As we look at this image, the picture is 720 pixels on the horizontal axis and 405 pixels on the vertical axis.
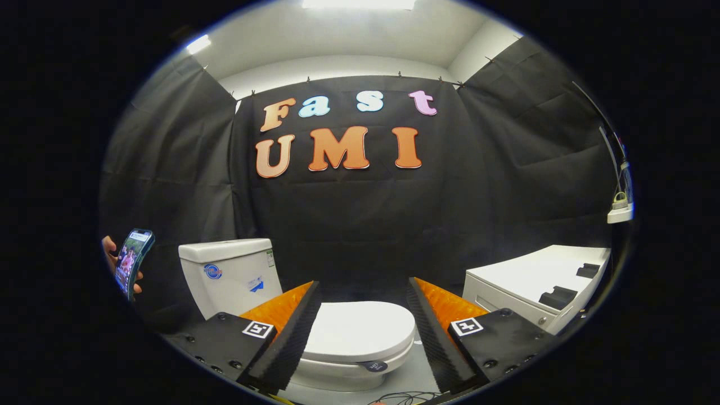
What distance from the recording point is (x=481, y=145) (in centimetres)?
111.0

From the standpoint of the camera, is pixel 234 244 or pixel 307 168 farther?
pixel 307 168

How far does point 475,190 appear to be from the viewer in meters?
1.109

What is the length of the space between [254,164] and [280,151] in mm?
261

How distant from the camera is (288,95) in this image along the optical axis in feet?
4.182

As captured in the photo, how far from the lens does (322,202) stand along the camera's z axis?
1.178 metres

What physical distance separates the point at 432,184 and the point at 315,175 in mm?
785

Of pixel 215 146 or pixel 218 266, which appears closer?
pixel 218 266

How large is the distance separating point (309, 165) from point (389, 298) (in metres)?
1.190

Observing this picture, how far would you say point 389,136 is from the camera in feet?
3.860

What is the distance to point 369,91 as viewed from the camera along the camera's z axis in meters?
1.219

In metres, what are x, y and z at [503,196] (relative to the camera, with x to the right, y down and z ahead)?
(1.005, -0.114, 1.071)

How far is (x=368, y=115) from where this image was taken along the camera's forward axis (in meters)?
1.197

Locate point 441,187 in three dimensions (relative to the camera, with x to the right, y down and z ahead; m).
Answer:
(0.501, -0.176, 1.138)

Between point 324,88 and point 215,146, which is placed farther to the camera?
point 324,88

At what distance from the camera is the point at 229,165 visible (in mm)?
1182

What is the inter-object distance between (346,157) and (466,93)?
50.38 inches
